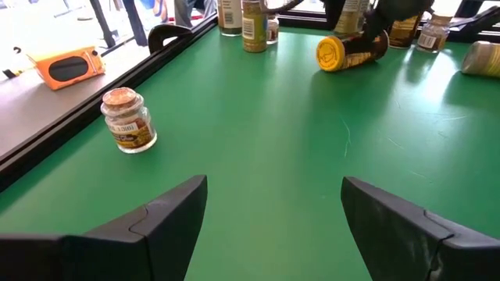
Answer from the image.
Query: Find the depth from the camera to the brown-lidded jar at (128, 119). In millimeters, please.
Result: The camera is 241 millimeters from the brown-lidded jar at (128, 119).
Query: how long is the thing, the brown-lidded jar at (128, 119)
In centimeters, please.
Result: 6.5 centimeters end to end.
